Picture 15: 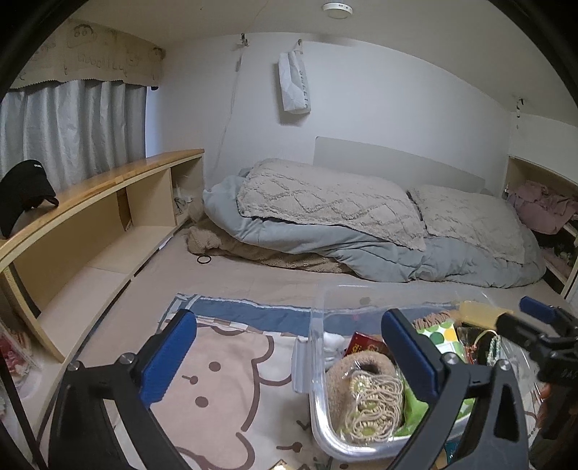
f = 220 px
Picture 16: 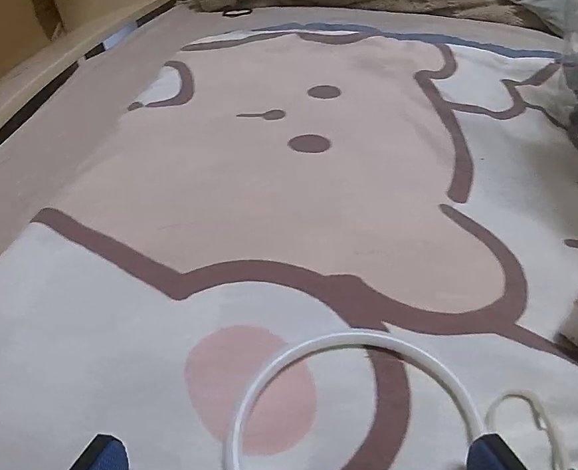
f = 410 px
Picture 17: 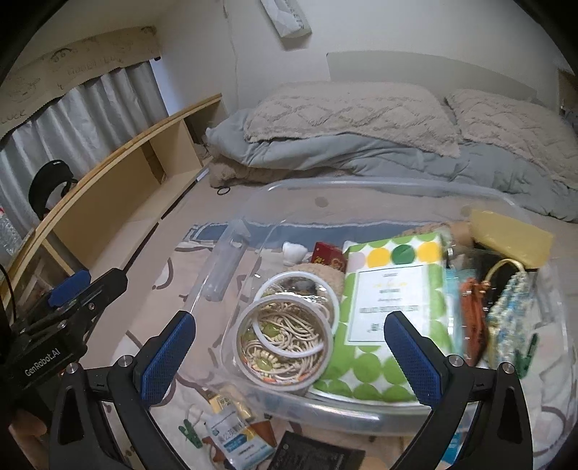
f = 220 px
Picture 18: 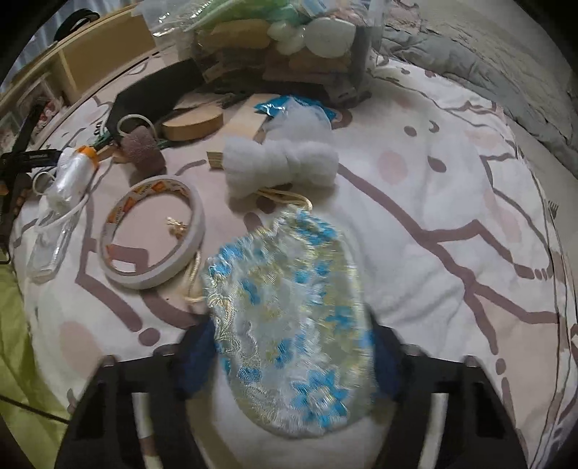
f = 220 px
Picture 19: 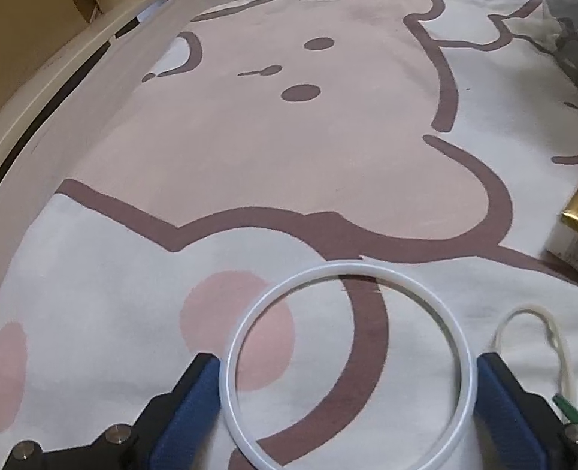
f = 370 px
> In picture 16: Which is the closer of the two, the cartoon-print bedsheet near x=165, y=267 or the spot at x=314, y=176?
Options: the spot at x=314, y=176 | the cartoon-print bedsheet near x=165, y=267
the cartoon-print bedsheet near x=165, y=267
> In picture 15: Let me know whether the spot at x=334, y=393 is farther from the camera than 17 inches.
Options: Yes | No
No
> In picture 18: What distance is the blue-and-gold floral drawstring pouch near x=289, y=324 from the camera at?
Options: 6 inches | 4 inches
4 inches
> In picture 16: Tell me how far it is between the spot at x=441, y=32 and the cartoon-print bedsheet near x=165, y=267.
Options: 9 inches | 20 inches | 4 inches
20 inches
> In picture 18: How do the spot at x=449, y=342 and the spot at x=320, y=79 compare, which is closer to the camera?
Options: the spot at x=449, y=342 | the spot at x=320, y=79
the spot at x=449, y=342
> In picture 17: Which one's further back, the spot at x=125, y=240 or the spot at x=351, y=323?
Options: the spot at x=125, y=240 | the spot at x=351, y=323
the spot at x=125, y=240
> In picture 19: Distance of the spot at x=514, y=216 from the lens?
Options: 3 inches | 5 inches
5 inches
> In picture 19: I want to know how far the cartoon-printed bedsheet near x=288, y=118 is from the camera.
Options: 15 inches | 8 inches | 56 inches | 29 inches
8 inches
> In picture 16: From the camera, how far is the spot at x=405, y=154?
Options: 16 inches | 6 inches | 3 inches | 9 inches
9 inches
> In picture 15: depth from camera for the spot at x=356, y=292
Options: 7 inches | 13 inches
13 inches
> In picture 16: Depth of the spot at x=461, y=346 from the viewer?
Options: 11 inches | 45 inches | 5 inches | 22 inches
5 inches
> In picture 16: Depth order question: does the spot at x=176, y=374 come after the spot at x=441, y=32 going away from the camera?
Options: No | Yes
No
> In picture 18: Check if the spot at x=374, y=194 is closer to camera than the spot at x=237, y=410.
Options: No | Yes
No
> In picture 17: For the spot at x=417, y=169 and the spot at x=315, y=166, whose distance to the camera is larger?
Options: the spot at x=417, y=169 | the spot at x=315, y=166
the spot at x=315, y=166
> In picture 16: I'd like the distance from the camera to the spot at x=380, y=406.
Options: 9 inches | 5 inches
5 inches
